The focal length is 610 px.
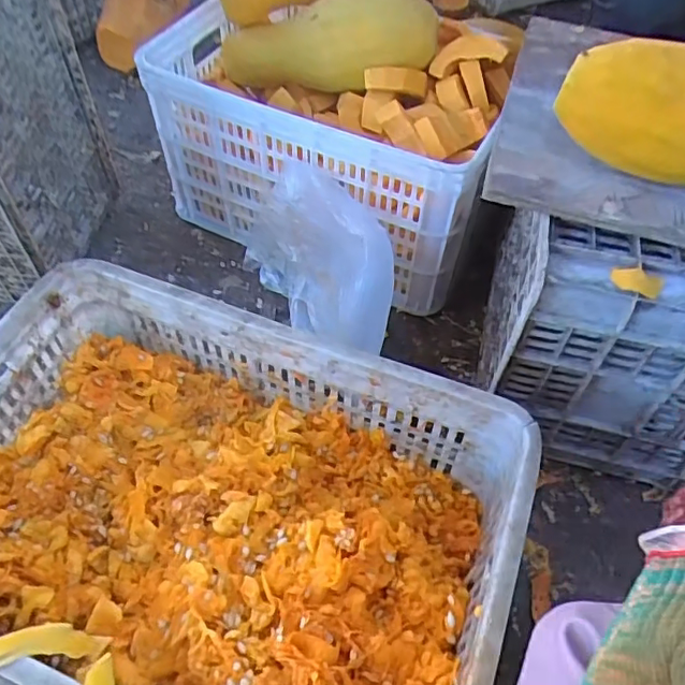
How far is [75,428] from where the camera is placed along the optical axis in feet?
2.08

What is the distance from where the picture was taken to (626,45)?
0.57 meters

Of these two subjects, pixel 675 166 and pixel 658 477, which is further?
pixel 658 477

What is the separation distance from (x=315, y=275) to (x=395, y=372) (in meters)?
0.39

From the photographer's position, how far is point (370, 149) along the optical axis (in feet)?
2.58

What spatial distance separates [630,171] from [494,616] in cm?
44.3

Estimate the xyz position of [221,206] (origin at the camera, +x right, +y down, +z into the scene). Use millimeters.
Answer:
(-201, -226, 1019)

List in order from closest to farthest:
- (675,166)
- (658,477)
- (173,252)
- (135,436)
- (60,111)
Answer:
1. (675,166)
2. (135,436)
3. (658,477)
4. (60,111)
5. (173,252)

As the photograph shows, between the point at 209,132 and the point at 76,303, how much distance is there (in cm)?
35.9

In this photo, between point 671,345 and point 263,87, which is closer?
point 671,345

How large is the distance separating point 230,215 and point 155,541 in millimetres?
610

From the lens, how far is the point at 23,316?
600 mm

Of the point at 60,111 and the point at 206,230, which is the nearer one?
the point at 60,111

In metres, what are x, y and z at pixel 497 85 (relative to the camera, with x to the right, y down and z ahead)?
(0.249, -0.413, 0.982)

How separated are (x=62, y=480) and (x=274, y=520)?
21.4cm

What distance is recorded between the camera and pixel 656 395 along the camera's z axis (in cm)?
66.5

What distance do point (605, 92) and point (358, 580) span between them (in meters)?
0.50

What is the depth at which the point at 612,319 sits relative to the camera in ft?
1.97

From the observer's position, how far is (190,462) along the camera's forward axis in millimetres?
645

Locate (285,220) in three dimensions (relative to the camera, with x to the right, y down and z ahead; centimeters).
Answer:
(-8.4, -17.8, 89.4)

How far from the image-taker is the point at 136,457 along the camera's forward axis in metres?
0.64

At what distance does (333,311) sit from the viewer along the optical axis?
89.2 cm

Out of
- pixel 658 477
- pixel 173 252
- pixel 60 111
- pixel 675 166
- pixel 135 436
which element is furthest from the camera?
pixel 173 252
